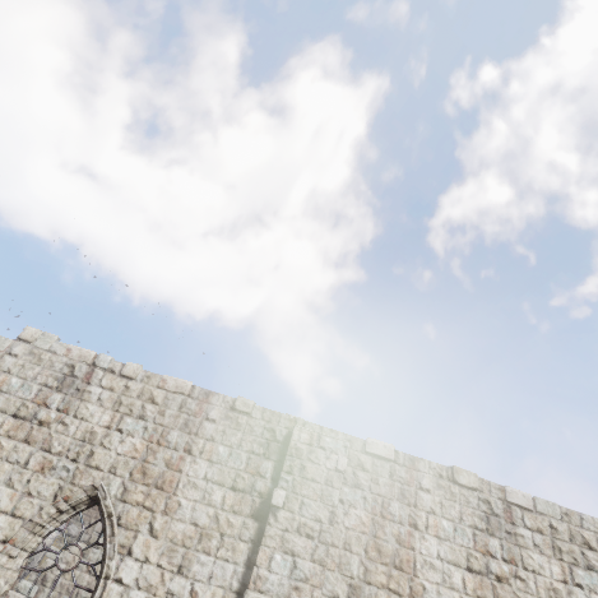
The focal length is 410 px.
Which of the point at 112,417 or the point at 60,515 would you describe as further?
the point at 112,417

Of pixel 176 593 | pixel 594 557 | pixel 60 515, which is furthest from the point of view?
pixel 594 557

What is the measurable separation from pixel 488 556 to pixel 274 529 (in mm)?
4457

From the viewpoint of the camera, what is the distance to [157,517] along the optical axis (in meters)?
7.65

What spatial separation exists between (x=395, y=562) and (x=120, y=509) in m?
5.51

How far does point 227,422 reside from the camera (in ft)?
29.9

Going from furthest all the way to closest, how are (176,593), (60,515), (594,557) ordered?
(594,557)
(60,515)
(176,593)

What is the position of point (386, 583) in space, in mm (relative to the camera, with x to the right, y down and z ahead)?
(1673, 5495, 7456)

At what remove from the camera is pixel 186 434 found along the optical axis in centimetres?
879

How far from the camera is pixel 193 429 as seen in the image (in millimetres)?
8893

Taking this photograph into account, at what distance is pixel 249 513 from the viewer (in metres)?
7.90

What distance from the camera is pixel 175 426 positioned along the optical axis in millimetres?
8875

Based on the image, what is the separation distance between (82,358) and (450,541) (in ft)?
30.2

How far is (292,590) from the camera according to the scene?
6.93 meters

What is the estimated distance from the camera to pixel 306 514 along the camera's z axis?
25.7 ft

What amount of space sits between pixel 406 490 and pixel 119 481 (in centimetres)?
606

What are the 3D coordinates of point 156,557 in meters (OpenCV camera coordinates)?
(-2.66, 4.88, 7.22)

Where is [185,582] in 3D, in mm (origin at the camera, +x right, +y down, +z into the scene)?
(-2071, 5208, 7034)

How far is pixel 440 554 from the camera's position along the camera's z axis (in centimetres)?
795

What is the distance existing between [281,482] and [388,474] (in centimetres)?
246

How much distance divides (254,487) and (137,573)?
8.41 feet

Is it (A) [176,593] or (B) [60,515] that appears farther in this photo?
(B) [60,515]

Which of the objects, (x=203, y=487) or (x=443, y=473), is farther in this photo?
(x=443, y=473)
